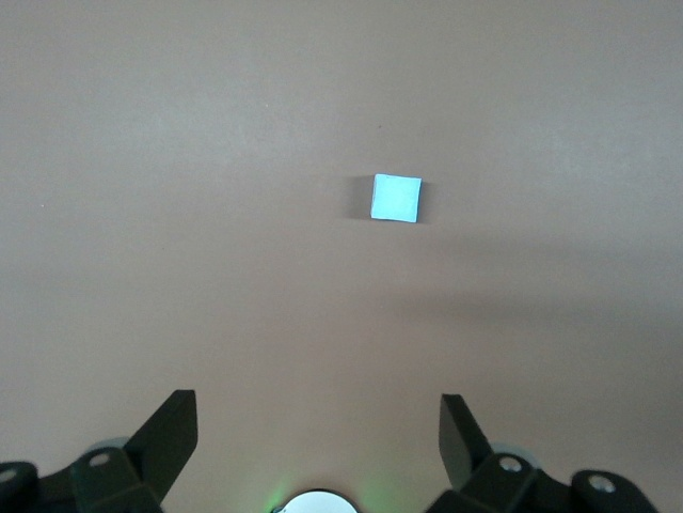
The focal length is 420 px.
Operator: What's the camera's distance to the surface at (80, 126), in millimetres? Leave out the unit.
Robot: 616
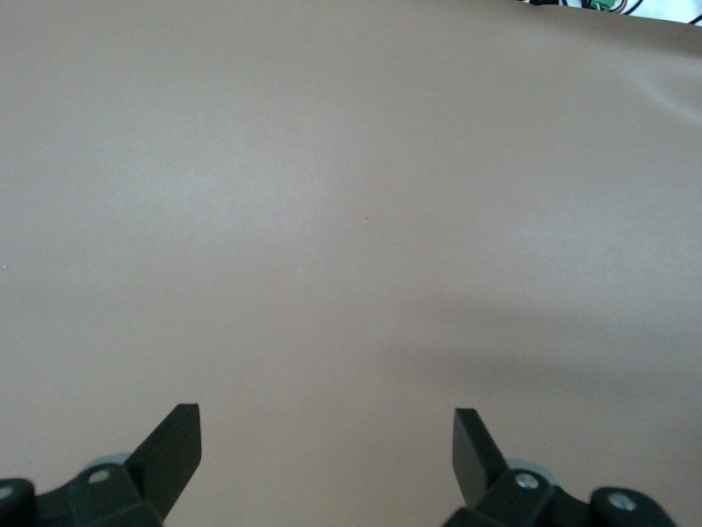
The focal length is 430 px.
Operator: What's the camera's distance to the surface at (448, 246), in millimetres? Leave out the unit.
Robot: 620
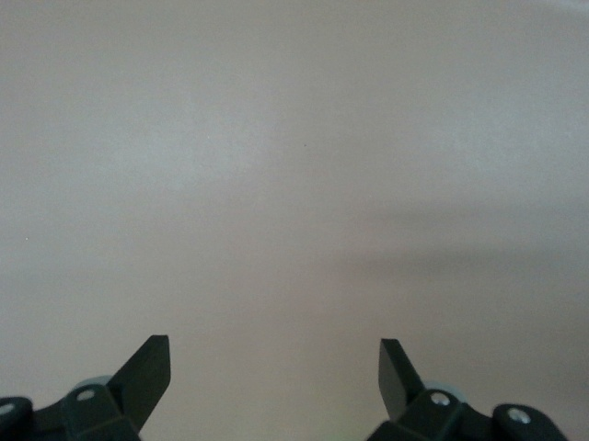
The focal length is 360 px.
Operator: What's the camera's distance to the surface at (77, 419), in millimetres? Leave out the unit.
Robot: 100
